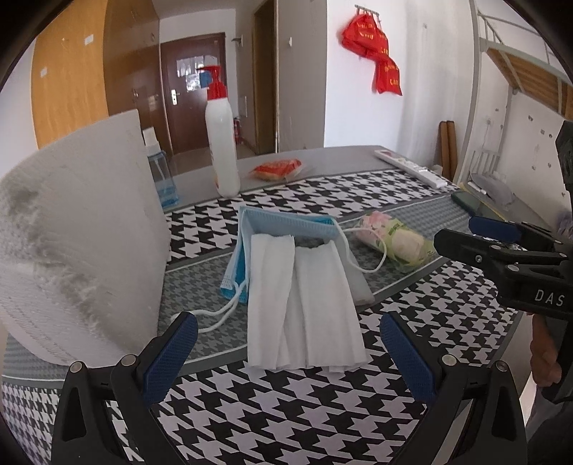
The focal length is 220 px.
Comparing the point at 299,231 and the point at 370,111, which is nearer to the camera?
the point at 299,231

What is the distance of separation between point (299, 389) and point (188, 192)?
335 millimetres

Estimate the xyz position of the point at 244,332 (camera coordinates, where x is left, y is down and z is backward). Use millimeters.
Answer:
(34, 64, -159)

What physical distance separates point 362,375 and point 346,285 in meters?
0.074

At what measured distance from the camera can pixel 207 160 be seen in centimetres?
268.6

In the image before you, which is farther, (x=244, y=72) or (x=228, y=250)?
(x=244, y=72)

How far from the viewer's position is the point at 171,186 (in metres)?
0.301

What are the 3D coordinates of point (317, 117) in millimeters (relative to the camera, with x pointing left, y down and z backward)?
(-192, -859, -1253)

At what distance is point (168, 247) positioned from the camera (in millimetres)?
225

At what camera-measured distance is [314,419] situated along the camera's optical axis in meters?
0.109

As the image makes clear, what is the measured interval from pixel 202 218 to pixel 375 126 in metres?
1.536

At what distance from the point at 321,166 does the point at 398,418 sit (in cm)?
41.4

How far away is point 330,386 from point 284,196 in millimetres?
254

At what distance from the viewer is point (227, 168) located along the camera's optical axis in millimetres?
285

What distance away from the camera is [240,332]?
15.9 centimetres

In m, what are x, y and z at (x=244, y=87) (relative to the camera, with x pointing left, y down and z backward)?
(0.604, -2.251, -2.425)

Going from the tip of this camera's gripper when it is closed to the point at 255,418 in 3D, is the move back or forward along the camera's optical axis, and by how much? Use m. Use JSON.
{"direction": "back", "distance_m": 0.021}

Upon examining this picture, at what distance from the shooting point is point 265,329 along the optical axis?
0.477 ft

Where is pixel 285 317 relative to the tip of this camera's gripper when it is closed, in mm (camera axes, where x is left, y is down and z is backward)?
(2, 16, -27)

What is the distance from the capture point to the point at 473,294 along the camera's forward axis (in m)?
0.171

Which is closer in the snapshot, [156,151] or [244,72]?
[156,151]

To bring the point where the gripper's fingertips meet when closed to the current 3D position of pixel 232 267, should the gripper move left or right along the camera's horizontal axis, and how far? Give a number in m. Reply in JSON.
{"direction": "left", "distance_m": 0.045}

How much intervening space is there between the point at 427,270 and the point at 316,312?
0.136 meters

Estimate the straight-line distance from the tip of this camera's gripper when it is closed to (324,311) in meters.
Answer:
0.044

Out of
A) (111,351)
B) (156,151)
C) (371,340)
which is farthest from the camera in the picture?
(156,151)

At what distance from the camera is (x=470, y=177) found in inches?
42.42

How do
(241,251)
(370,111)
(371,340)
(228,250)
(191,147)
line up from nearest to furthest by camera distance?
1. (371,340)
2. (241,251)
3. (228,250)
4. (370,111)
5. (191,147)
